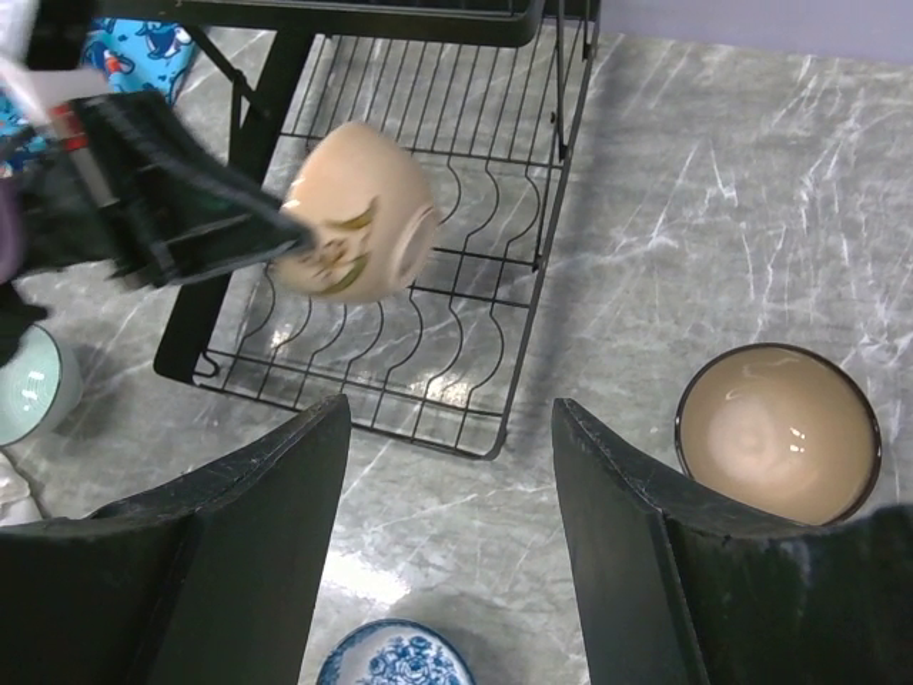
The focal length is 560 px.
Along the approach direction, how far is the blue-and-white floral bowl at [391, 650] past the fingertips (mm)? Digits only. 8
Tell me whether the blue-and-white floral bowl at [391, 650] is left or right of the end effector. left
Measure the gap from the fingertips to the brown bowl at [778, 431]. I need it in mm. Digits only. 348
